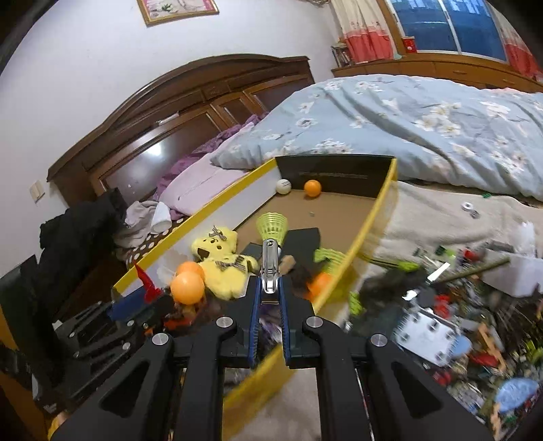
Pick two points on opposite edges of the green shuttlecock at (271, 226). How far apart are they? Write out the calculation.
True size ≈ 5.9 cm
Edge pixels: (256, 222), (287, 231)
Size in pixels = √((287 − 256)² + (231 − 222)²) = 32 px
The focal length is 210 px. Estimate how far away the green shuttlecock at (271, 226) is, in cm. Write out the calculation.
Depth = focal length × true size ÷ size in pixels = 210 × 5.9 ÷ 32 = 38.7 cm
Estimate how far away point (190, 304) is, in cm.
21.2
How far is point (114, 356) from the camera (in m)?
0.09
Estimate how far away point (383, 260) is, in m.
0.27
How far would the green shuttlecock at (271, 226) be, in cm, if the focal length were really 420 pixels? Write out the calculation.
Depth = focal length × true size ÷ size in pixels = 420 × 5.9 ÷ 32 = 77.4 cm
